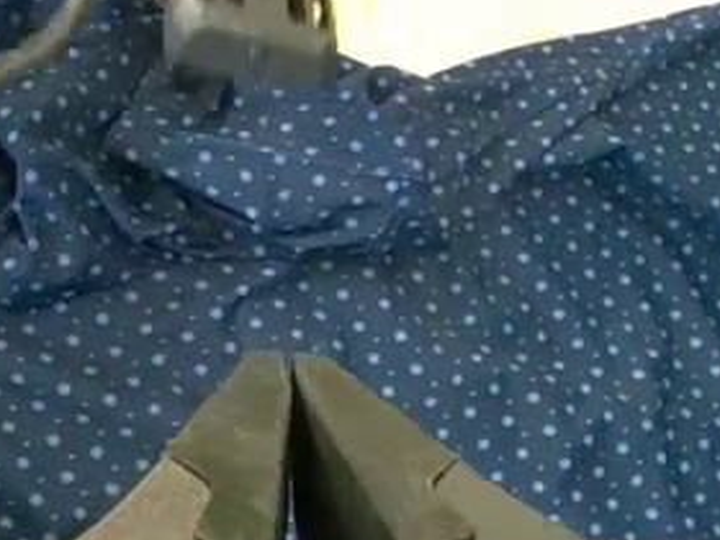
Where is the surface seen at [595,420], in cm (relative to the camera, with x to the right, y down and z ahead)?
(10.3, 6.7, 39.7)

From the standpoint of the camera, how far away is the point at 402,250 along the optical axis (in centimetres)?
38.9

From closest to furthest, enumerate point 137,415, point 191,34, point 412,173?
point 191,34 → point 137,415 → point 412,173

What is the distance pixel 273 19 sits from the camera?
0.250 metres

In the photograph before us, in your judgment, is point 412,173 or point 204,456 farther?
point 412,173

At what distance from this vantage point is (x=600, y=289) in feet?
1.398

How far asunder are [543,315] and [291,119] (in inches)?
5.88

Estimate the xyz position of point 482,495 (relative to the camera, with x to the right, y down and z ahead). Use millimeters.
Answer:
(10, 18, 71)

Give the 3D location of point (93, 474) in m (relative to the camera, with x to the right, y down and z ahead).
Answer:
(-0.105, 0.081, 0.318)

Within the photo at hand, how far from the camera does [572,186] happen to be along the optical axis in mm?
438

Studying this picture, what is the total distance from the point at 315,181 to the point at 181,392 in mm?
112

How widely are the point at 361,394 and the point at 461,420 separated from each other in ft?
0.961

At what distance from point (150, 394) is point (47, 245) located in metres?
0.075

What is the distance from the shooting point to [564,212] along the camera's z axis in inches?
17.03

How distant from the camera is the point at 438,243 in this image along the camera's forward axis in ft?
1.306

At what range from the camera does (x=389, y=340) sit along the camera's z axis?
1.230 feet

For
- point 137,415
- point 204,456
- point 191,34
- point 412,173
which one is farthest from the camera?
point 412,173

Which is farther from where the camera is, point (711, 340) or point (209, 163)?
point (711, 340)

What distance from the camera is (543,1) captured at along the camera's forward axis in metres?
0.473

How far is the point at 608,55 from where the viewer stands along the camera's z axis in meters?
0.469

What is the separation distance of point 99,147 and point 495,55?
8.43 inches

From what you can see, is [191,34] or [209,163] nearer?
[191,34]

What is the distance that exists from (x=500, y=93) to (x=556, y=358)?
0.442ft
